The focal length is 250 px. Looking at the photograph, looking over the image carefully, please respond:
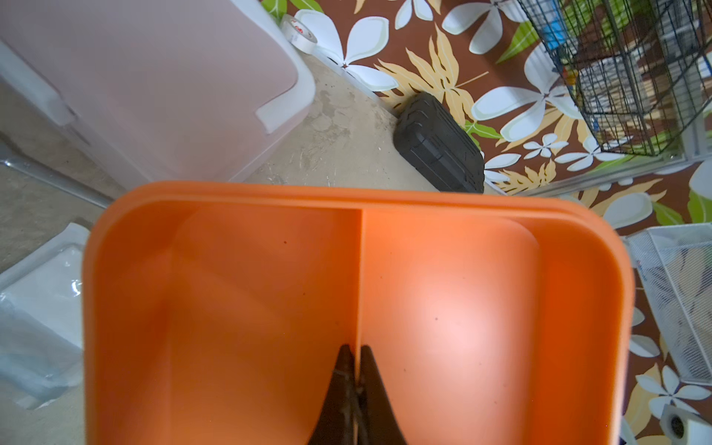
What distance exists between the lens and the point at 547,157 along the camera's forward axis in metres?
0.69

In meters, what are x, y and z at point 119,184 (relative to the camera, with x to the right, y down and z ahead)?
(-0.234, -0.033, 0.248)

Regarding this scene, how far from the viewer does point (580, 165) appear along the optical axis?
70.1cm

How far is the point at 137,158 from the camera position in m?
0.15

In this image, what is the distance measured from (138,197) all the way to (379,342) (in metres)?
0.10

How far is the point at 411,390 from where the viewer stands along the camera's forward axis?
0.10 metres

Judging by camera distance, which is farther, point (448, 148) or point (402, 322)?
point (448, 148)

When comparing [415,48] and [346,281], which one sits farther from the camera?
[415,48]

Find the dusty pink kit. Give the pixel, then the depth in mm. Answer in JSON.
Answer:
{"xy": [154, 76], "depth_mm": 149}

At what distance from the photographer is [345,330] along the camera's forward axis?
10.4 cm

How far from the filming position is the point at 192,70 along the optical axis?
163 millimetres

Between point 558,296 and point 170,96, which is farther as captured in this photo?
point 170,96

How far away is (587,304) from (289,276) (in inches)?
4.32

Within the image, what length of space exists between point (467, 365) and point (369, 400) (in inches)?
2.34

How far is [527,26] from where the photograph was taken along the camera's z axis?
406mm

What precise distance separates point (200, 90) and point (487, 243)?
0.19 meters

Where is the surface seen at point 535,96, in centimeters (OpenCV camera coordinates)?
(37.7, -24.2, 52.0)

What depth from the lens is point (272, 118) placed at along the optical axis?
19.6 cm
